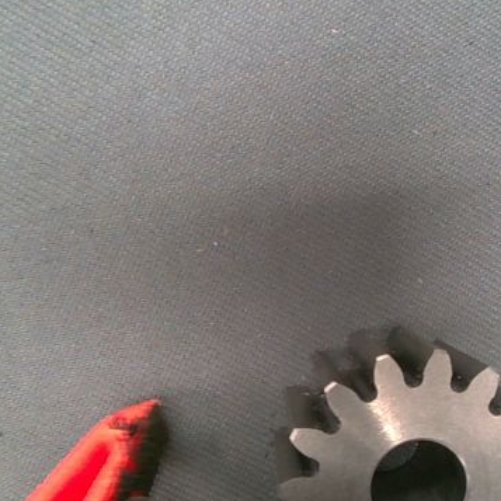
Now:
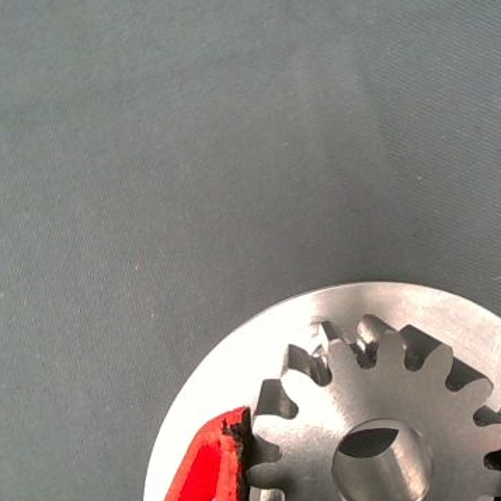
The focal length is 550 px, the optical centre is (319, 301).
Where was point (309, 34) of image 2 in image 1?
out of view
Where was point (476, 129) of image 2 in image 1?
out of view
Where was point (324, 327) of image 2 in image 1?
moved
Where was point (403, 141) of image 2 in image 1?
out of view
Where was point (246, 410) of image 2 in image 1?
on the gripper
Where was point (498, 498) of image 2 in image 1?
on the gripper
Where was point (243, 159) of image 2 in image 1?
out of view
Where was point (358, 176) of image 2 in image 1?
out of view
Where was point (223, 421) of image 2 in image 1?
on the gripper
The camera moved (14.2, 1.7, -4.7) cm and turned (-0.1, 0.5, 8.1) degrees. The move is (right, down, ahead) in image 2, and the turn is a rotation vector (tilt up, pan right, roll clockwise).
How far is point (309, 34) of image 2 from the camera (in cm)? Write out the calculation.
Match in image 1: out of view, so can't triangulate
Depth by eye ≈ 16.3 cm
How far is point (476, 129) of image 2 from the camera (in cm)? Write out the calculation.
Match in image 1: out of view, so can't triangulate
Depth by eye ≈ 17.2 cm
